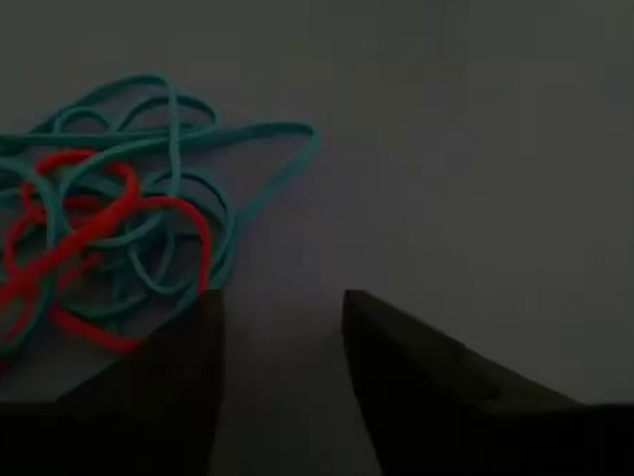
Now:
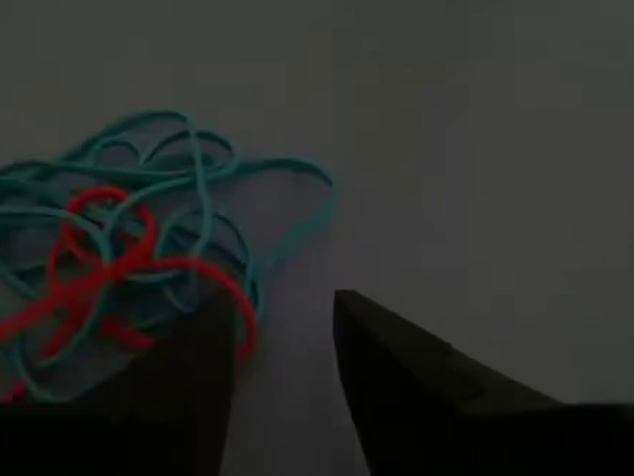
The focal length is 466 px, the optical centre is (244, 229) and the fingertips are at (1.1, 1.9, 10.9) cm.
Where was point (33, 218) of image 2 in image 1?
out of view
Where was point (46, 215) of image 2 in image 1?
[7, 192]
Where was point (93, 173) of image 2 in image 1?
[60, 143]
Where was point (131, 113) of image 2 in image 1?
[107, 82]
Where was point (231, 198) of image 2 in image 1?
[214, 167]
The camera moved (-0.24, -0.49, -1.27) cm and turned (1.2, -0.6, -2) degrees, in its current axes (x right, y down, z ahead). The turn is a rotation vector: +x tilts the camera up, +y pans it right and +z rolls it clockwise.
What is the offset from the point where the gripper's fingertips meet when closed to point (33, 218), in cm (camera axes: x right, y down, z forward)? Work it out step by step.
Match in image 1: out of view, so can't triangulate
Estimated depth ≈ 13.6 cm
Right of the camera = (x - centre x) * depth / focal length = (33 - 244) * 13.6 / 466 = -6.2 cm
Down from the camera = (y - centre y) * depth / focal length = (218 - 229) * 13.6 / 466 = -0.3 cm
Offset = (right, down, depth) - fingertips = (-6.2, -0.3, 13.6) - (1.1, 1.9, 10.9) = (-7.3, -2.2, 2.7) cm
Between the fingers? no
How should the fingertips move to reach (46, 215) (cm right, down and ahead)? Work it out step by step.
Match in image 1: (7, 192)
Lens distortion: small
Without the rotation = (7, 192) rotated by (-1.2, 0.6, 2) degrees = (15, 194)
Disparity in x = 15 - 46 = -31 px
Pixels from centre = 15 - 244 = -229 px
Depth = (focal length * move right - pixels from centre * move ahead) / disparity = (466 * (-0.24) - (-229) * (-1.27)) / (-31) = (-111.84 - 290.83) / (-31) = -402.67 / (-31) = 13.0 cm
Right of the camera = (x - centre x) * depth / focal length = (46 - 244) * 13.0 / 466 = -5.5 cm
Down from the camera = (y - centre y) * depth / focal length = (215 - 229) * 13.0 / 466 = -0.4 cm
Offset = (right, down, depth) - fingertips = (-5.5, -0.4, 13.0) - (1.1, 1.9, 10.9) = (-6.6, -2.3, 2.1) cm
Between the fingers? no
